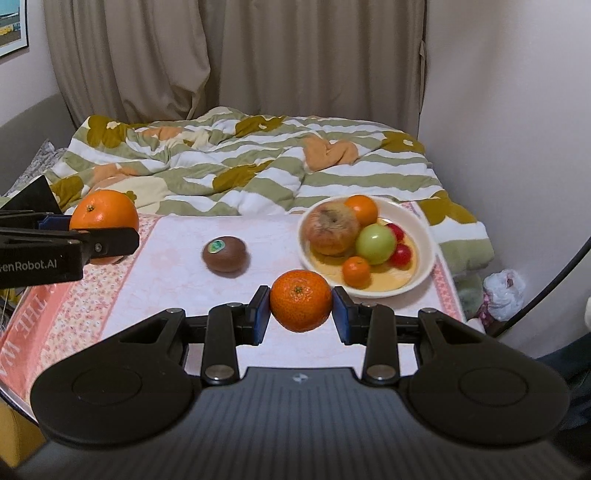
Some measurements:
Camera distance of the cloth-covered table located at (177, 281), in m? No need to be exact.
0.35 meters
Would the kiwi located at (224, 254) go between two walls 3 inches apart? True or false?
true
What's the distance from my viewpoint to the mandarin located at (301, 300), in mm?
123 millimeters
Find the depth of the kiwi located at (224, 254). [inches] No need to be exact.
14 inches
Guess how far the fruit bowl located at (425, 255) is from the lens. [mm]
362 millimeters
